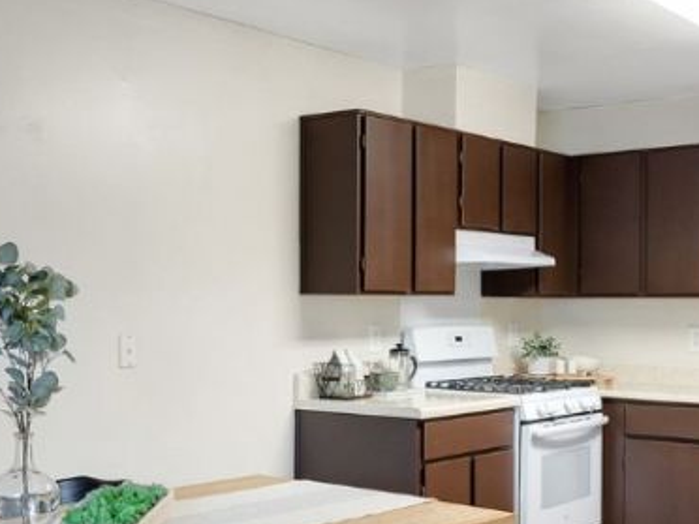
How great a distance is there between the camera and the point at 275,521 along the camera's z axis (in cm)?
252

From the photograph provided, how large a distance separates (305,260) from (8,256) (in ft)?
8.18

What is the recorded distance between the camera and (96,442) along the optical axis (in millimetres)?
3647

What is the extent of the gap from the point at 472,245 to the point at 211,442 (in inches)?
59.0

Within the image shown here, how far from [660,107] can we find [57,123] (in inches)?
127

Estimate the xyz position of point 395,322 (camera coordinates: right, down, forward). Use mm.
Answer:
(174, 256, 5019)

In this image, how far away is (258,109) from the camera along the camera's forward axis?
434cm

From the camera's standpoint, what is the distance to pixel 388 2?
3992mm

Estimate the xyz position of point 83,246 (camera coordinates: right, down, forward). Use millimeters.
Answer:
(-836, -46, 3627)

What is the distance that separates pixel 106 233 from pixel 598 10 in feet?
5.95

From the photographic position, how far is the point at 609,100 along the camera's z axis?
589 centimetres

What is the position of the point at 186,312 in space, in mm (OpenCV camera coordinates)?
(-567, 175, 4017)

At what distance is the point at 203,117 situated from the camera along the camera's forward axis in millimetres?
4097

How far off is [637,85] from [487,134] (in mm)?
762

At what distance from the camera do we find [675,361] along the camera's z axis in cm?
581

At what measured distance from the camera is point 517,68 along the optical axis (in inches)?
202

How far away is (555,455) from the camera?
4795 millimetres
